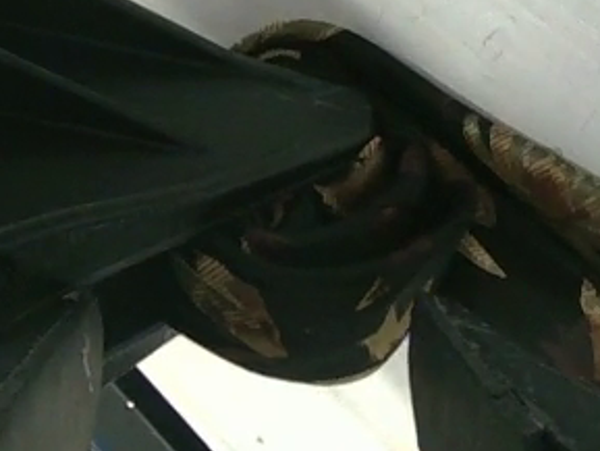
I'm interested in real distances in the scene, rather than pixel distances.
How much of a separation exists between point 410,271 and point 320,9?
0.184 ft

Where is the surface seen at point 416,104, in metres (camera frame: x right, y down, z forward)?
(0.022, -0.023, 0.169)

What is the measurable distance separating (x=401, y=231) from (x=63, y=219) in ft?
0.205

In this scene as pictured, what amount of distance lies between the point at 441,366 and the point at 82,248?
0.177 feet

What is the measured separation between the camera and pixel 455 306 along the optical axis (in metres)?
0.133

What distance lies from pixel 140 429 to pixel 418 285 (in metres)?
0.240

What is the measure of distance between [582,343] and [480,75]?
5.1cm

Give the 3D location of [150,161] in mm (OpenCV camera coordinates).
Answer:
(-24, -11, 146)

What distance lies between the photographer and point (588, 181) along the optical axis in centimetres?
15.2

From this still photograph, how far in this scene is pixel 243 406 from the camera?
29.2cm

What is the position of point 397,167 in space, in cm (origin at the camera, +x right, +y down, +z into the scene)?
(1.8, -1.1, 16.9)

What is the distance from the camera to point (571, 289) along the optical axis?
0.161 metres

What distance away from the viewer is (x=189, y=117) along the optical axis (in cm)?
15.4

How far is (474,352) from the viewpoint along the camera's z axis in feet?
0.365

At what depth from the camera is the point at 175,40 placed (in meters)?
0.159

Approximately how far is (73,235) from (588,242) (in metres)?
0.086

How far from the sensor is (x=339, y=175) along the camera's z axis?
0.167 meters

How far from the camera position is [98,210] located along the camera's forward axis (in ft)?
0.433
